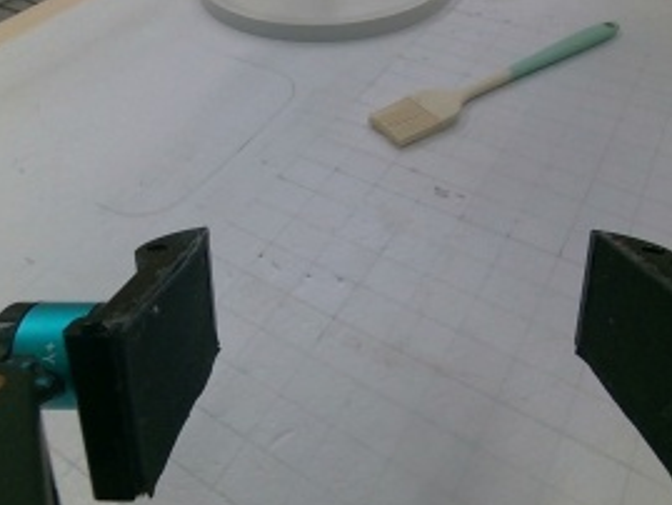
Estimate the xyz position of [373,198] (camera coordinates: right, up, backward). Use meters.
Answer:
(0.019, 0.027, -0.271)

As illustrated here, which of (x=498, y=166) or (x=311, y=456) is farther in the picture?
(x=498, y=166)

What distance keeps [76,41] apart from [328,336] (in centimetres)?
30.9

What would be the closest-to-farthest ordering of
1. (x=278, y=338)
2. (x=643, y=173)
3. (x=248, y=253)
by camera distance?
(x=278, y=338) < (x=248, y=253) < (x=643, y=173)

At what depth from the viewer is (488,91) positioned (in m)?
0.33

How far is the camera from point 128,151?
0.995 ft

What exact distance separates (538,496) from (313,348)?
9.5 cm

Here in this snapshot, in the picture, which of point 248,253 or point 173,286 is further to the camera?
point 248,253

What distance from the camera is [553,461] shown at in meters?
0.18

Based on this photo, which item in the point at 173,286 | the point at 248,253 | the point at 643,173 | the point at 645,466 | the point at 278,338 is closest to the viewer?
the point at 173,286

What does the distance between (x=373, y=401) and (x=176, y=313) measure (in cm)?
13.3

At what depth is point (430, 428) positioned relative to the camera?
19.5cm

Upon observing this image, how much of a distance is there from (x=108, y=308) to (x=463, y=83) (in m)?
0.30

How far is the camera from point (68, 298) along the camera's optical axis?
239 mm

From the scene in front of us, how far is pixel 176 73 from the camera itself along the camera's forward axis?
353 mm

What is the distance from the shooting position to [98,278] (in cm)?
24.6

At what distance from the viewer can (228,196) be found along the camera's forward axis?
0.28 metres

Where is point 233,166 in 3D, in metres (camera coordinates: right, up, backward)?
(-0.055, 0.046, -0.291)

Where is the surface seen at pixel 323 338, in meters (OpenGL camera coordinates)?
(-0.005, -0.035, -0.221)

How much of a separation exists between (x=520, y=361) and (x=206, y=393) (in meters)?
0.12

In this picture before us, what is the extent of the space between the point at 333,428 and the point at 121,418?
0.14m

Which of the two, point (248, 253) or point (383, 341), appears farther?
point (248, 253)

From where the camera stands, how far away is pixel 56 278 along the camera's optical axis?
9.72 inches
